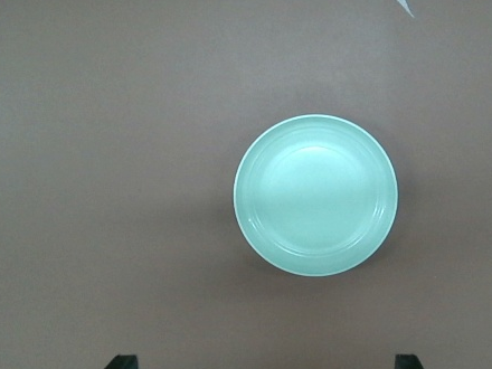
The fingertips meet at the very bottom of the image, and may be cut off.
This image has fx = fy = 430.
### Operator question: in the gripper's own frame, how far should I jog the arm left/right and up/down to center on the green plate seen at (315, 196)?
right 3.5 cm, then up 3.4 cm

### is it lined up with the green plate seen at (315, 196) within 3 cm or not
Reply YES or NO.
NO

